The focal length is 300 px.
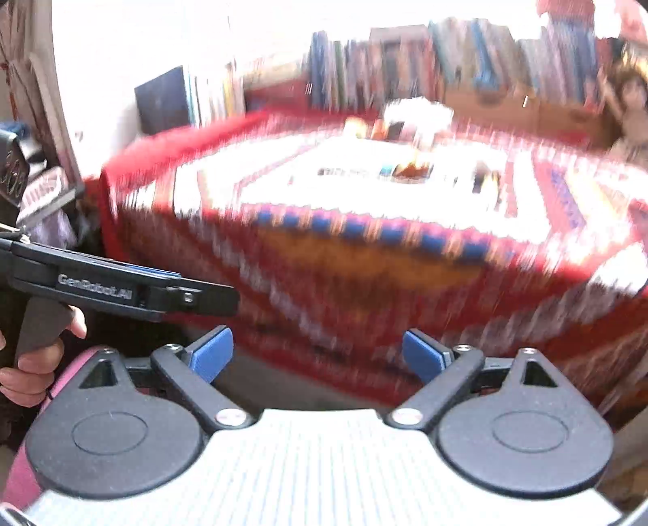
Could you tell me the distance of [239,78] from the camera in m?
0.814

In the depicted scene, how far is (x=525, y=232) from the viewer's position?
0.665 ft

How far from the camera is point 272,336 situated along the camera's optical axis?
384 mm

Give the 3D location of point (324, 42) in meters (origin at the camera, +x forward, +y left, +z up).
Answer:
(0.692, -0.015, 0.611)

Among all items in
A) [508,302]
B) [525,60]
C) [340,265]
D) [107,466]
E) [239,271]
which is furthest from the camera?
[525,60]

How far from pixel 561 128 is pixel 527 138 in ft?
0.535

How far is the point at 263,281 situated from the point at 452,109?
2.139ft

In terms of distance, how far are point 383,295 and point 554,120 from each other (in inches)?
26.93

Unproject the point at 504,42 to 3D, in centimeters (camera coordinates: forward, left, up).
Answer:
(51.8, -48.1, 56.2)

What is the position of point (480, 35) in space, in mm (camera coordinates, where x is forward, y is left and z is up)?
(541, -423, 584)

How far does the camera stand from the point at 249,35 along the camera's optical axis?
38.38 inches

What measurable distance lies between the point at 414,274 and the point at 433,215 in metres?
0.058

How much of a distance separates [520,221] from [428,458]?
0.244 meters

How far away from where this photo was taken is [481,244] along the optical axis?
0.198 meters

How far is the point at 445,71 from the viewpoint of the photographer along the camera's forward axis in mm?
631

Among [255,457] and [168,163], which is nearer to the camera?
[255,457]

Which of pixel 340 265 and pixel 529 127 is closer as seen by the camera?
pixel 340 265

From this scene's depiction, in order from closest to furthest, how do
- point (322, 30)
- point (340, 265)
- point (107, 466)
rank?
point (107, 466) → point (340, 265) → point (322, 30)

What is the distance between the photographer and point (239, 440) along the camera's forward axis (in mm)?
48

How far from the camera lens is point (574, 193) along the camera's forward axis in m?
0.255

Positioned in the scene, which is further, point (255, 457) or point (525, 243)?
point (525, 243)

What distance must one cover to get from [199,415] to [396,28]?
0.897 metres

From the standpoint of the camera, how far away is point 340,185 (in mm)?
331
